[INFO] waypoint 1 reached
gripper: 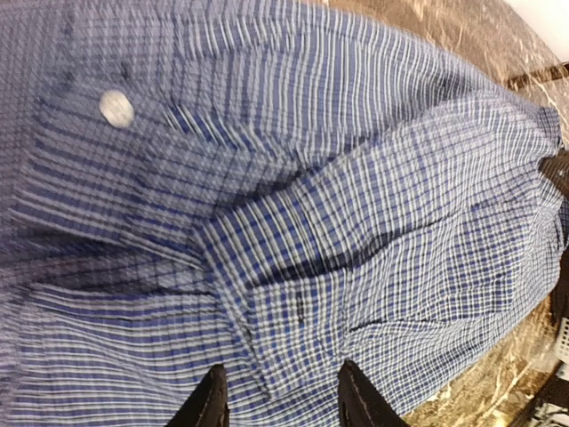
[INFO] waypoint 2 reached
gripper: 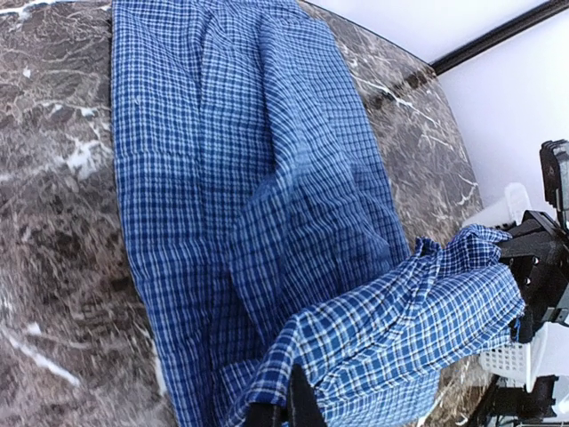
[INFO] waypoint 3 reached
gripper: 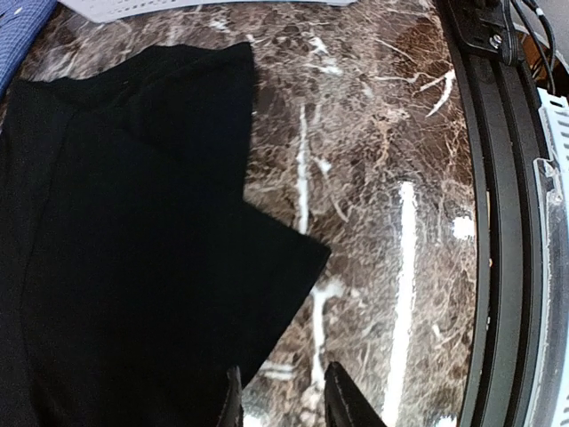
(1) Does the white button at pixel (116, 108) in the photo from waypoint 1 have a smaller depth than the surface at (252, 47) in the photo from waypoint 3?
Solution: yes
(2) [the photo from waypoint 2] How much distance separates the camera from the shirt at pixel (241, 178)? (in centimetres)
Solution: 22.2
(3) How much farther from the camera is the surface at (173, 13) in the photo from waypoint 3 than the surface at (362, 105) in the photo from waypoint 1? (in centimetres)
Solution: 7.2
